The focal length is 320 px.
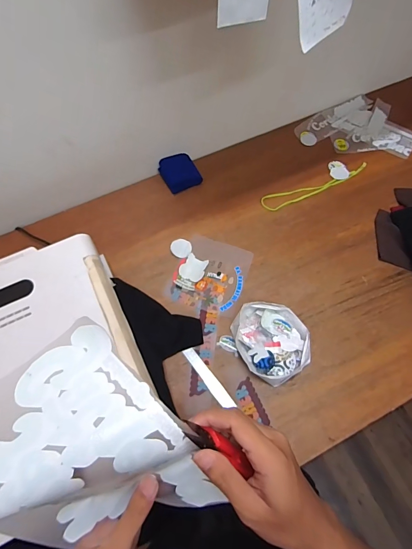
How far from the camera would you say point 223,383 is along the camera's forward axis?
29.86 inches

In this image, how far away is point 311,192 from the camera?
1.009 meters

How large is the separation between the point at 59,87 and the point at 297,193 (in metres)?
0.717

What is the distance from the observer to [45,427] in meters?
0.249

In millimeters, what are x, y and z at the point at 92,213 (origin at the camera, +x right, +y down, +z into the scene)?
(-364, -195, 1027)

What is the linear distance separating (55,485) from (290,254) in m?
0.795

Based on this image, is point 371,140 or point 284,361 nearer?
point 284,361

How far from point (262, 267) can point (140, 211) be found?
0.423m

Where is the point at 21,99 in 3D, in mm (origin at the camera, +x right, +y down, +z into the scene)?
(-436, -416, 761)

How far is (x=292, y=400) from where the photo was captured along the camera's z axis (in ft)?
2.461

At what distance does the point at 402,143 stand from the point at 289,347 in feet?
2.733

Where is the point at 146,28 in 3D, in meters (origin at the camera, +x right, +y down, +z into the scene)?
(-0.148, -0.613, 0.800)

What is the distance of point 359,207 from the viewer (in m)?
0.974

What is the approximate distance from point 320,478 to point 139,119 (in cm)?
150.5

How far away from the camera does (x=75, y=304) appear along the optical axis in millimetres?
673

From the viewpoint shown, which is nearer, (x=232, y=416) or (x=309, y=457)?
(x=232, y=416)

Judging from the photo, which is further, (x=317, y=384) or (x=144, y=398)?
(x=317, y=384)

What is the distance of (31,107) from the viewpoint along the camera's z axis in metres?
0.787

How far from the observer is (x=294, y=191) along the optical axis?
101.1cm

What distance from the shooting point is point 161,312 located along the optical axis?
0.817 metres

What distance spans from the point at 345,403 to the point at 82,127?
3.231ft

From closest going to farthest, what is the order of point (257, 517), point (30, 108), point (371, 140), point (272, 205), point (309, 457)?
point (257, 517) → point (309, 457) → point (30, 108) → point (272, 205) → point (371, 140)

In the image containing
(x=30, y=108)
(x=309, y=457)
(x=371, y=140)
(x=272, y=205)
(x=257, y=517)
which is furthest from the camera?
(x=371, y=140)
